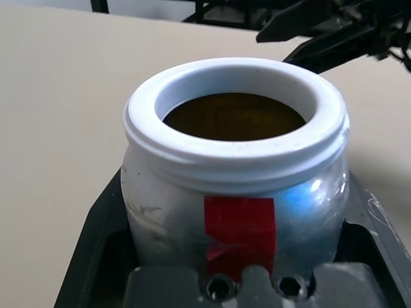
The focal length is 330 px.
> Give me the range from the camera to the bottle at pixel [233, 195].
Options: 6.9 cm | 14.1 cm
6.9 cm
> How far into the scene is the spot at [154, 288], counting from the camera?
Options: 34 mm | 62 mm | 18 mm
62 mm
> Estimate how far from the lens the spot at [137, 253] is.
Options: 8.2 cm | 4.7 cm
8.2 cm
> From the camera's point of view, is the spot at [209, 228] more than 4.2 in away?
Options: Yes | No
No
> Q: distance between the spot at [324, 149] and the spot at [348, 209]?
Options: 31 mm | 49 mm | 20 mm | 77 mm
20 mm
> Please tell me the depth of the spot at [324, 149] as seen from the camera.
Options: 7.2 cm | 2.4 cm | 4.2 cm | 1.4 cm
7.2 cm
